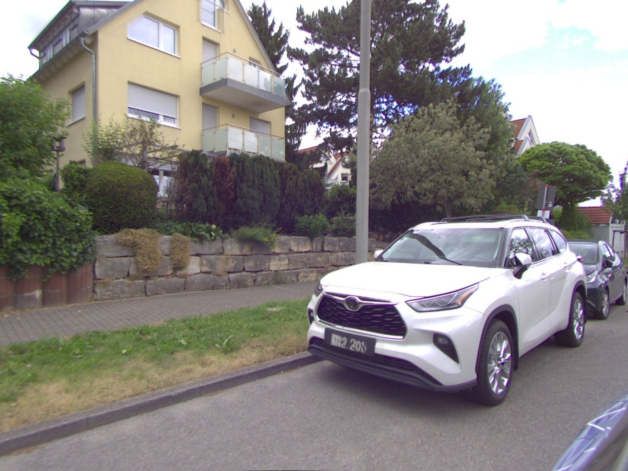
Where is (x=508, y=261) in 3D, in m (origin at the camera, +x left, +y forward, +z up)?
(-2.04, 4.26, -0.26)

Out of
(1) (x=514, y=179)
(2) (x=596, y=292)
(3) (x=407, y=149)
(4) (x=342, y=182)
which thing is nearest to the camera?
(2) (x=596, y=292)

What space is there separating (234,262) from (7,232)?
462 cm

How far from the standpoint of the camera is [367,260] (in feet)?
16.6

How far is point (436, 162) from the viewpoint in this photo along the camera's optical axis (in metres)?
10.3

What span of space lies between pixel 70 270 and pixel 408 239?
5898 millimetres

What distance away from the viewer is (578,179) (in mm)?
31629

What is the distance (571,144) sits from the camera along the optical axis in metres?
31.4

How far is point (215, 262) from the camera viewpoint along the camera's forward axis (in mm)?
8986

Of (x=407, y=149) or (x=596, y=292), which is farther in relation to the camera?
(x=407, y=149)

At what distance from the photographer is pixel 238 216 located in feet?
32.1

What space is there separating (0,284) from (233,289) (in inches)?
174

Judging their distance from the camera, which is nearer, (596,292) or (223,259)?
(596,292)

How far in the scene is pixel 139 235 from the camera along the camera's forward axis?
7.78 m

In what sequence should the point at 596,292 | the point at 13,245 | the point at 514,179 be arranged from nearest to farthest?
the point at 13,245, the point at 596,292, the point at 514,179

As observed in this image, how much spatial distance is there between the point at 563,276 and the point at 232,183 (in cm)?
707

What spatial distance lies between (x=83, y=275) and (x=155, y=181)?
2.47 meters

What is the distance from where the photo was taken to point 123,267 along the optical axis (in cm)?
752

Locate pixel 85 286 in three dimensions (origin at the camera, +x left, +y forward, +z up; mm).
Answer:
(4254, 6968, -908)

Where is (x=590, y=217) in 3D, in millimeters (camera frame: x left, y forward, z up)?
(-21994, 32728, 1386)

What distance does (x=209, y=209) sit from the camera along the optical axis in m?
9.25

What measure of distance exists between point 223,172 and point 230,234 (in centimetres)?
153

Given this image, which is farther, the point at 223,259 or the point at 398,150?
the point at 398,150
